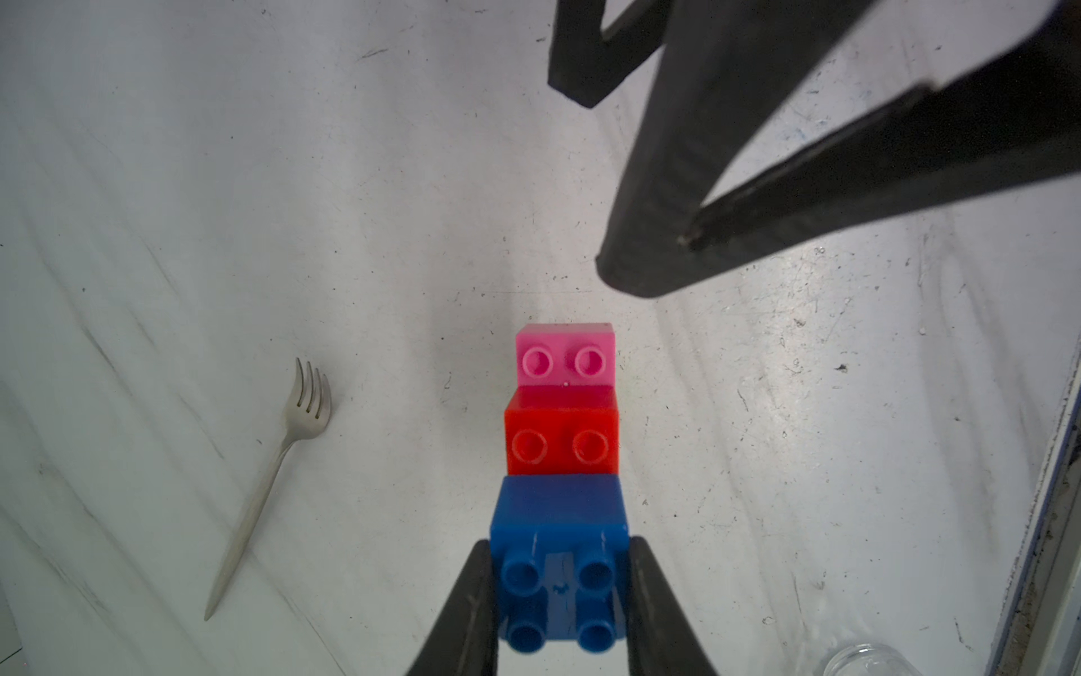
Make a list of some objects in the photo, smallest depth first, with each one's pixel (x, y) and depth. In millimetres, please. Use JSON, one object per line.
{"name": "red toy block", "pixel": [549, 430], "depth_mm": 95}
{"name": "pink toy block", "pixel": [571, 354], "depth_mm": 109}
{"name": "silver fork", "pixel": [307, 411], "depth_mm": 222}

